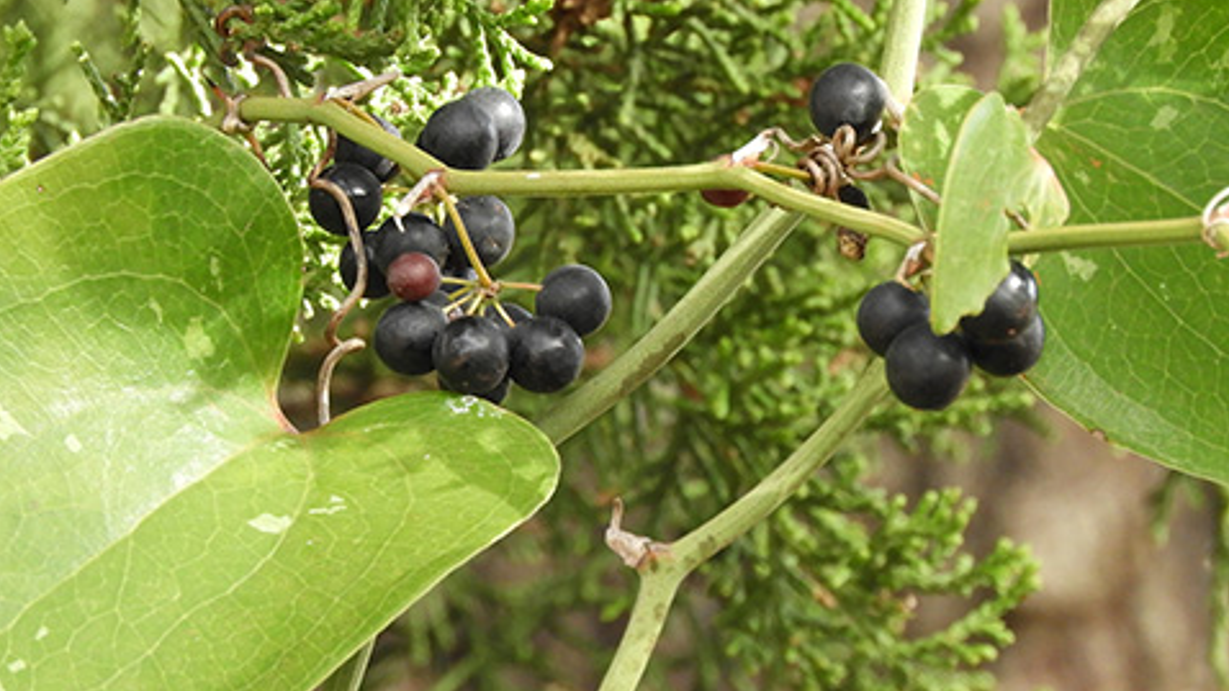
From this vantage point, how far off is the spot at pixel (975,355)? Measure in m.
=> 0.246 m
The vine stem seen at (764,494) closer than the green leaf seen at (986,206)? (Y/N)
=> N
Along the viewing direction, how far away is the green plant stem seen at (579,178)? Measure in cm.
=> 24.2 cm
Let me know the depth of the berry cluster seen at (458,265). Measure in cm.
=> 27.1 cm
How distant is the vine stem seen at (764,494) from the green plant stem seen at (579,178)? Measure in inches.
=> 1.6 in
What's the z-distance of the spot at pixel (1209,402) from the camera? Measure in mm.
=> 274 mm
